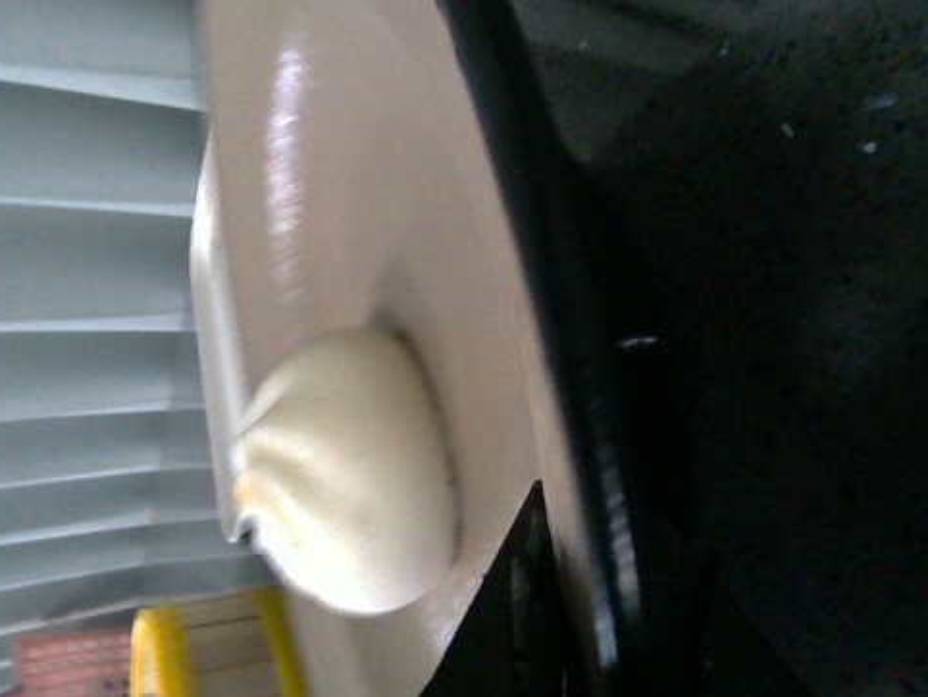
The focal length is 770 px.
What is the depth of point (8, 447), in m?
0.864
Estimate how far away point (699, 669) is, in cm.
6.7
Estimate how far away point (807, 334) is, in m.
0.118
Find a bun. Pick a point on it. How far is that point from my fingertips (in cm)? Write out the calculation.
Where the fingertips would meet: pixel (559, 504), depth ≈ 10.0 cm
Bun: pixel (355, 478), depth ≈ 14.9 cm
Ahead = object depth - fingertip depth = 14.9 - 10.0 = 4.9 cm
Right of the fingertips ≈ -3.6 cm
Down from the fingertips ≈ 0.6 cm
Straight-line distance = √(ahead² + right² + down²) = √(4.9² + (-3.6)² + 0.6²) = 6.1 cm
